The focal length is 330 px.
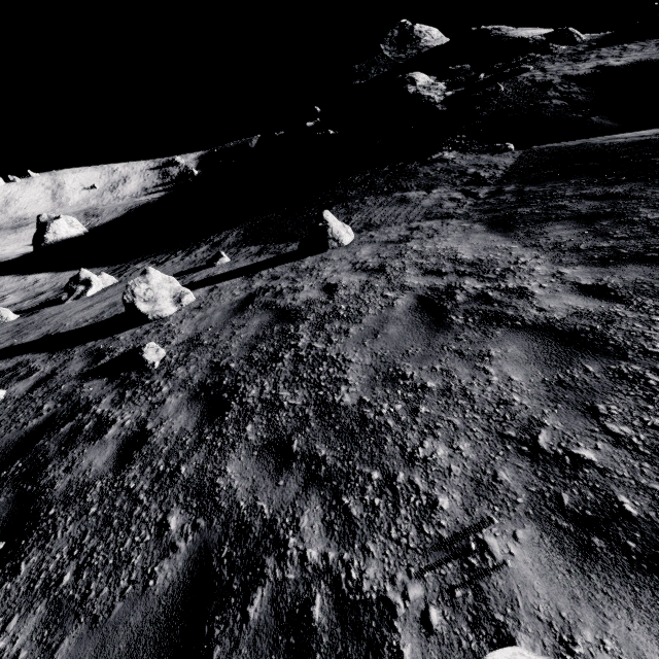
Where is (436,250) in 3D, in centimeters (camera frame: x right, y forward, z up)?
(223, 688, 165)

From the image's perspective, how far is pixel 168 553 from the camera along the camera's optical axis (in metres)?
2.58

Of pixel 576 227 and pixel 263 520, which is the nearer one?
pixel 263 520

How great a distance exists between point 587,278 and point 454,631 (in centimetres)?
439

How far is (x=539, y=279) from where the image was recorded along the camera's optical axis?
182 inches

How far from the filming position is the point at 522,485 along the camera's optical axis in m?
2.25

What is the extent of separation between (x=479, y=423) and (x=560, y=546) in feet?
3.22

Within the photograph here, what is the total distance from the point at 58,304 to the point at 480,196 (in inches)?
681

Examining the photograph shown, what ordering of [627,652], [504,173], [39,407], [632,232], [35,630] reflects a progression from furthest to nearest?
[504,173]
[39,407]
[632,232]
[35,630]
[627,652]

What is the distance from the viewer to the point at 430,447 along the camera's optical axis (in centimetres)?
270

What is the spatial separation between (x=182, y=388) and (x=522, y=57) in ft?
124

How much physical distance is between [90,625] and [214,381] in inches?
105

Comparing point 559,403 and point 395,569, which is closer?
point 395,569

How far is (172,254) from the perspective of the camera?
64.7ft

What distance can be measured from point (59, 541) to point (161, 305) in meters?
5.95

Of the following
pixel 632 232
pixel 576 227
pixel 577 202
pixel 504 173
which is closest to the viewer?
pixel 632 232

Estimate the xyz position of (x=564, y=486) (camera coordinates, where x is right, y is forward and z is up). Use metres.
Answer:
(1.55, 2.18, -1.04)

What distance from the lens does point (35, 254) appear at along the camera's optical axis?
31.0m

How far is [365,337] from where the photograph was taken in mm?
4418

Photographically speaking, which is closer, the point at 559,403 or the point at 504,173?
the point at 559,403

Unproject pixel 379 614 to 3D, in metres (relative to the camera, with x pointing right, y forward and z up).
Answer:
(0.28, 1.88, -1.62)

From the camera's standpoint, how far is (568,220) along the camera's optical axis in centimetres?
622

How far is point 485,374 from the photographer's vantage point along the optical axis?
3238 millimetres
